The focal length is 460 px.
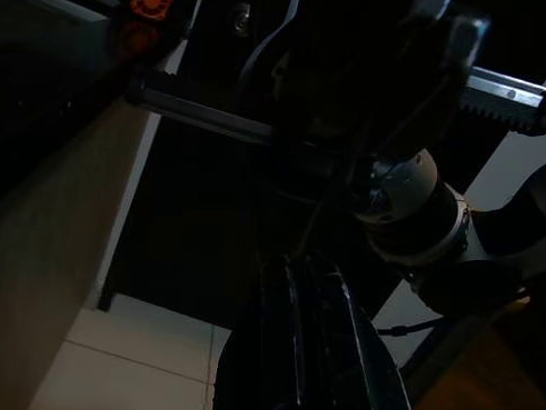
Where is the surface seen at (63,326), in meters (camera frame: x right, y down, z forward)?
(-0.411, 0.237, 0.861)

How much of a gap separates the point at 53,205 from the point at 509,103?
45.8 centimetres

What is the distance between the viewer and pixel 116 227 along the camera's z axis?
1.045 metres

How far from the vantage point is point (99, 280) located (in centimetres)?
109.2

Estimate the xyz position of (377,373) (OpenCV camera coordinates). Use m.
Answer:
(0.016, 0.026, 0.071)

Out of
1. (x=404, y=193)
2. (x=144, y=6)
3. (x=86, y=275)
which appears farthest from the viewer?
(x=86, y=275)

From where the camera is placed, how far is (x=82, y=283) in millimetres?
909

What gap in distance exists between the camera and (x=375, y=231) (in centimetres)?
30.3

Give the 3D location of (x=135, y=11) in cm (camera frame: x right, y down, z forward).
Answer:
(-22.2, -31.2, 70.7)

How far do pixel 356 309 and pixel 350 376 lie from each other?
14 mm

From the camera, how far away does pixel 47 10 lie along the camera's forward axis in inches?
26.56

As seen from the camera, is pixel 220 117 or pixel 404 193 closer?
pixel 220 117

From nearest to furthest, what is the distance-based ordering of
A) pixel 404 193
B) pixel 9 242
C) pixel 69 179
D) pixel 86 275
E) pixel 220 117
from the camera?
pixel 220 117
pixel 404 193
pixel 9 242
pixel 69 179
pixel 86 275

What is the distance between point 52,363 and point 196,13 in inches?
30.81

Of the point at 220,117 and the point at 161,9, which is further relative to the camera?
the point at 161,9

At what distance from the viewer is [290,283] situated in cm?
8.8

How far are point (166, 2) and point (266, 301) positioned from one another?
0.751 metres

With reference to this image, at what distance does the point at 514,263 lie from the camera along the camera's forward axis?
0.298 meters

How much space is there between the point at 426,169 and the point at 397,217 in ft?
0.114

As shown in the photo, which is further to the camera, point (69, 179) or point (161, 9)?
point (161, 9)

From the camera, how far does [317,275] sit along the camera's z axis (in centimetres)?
8.9

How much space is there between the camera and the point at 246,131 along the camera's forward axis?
162mm

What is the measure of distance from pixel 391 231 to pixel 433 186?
0.129ft
